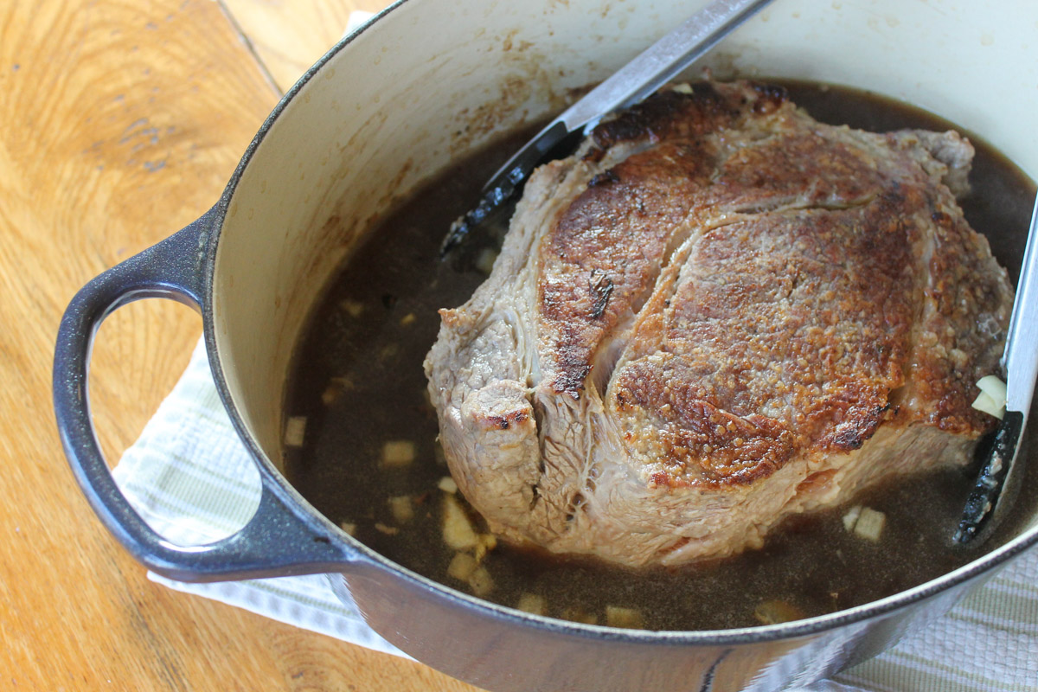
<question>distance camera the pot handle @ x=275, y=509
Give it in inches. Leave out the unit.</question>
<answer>17.1</answer>
